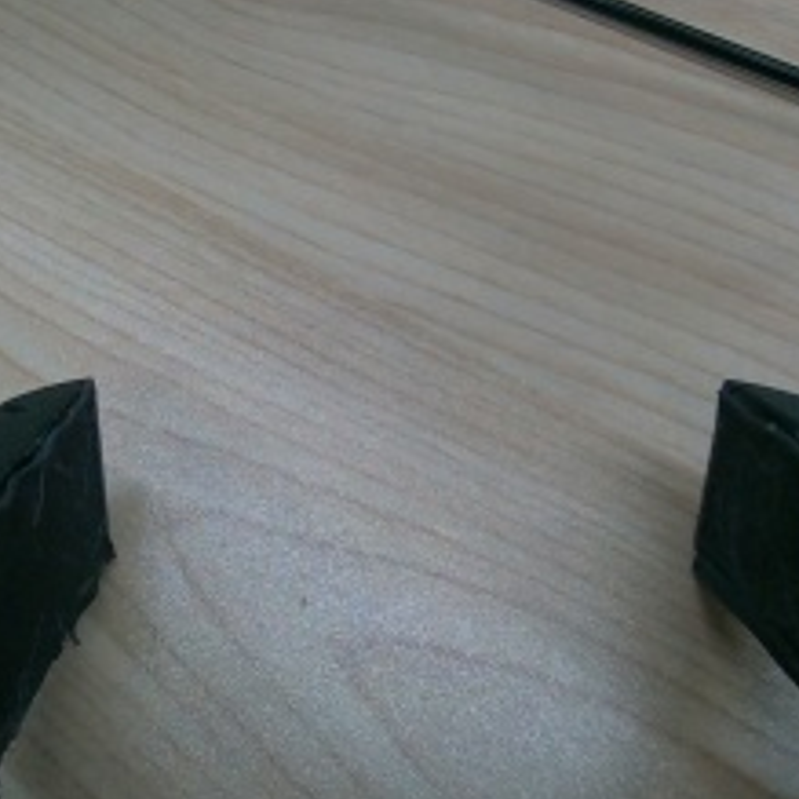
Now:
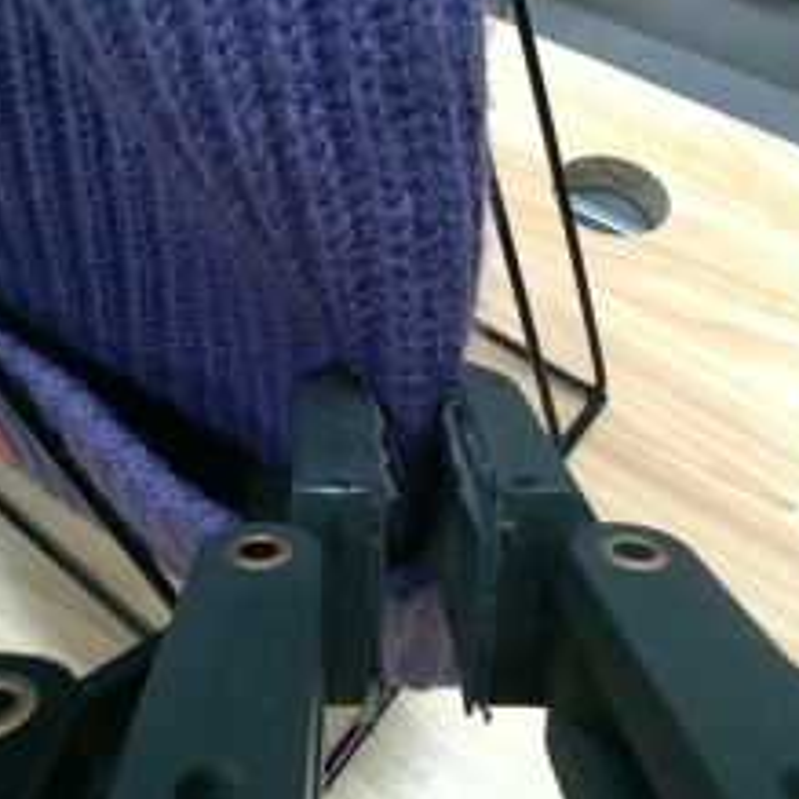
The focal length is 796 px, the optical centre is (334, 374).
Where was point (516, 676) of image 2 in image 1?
on the gripper
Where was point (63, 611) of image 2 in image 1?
[549, 34]
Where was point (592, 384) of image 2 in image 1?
out of view
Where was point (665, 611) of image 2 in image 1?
on the gripper
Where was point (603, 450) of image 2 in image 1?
out of view
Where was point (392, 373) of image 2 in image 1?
out of view
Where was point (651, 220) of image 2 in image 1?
out of view
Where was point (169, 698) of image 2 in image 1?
on the gripper
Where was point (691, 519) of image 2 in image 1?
out of view
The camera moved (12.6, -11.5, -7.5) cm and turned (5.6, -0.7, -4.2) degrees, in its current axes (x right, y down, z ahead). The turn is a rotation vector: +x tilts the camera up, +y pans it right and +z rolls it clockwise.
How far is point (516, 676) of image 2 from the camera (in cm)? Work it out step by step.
Same point in image 1: it moves with the camera, so can't triangulate
Estimated depth ≈ 7.9 cm
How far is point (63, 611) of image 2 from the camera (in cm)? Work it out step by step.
Same point in image 1: (549, 34)
Lens distortion: small
Without the rotation = (549, 34) rotated by (-5.6, 0.7, 4.2) degrees = (573, 138)
Parallax in x = 573 - 63 = 510 px
Pixels from centre = 573 - 334 = 239 px
Depth = (focal length × move right - pixels from centre × move ahead) / parallax = (796 × 12.6 - 239 × (-7.5)) / 510 = (10029.6 - (-1792.5)) / 510 = 11822.1 / 510 = 23.2 cm
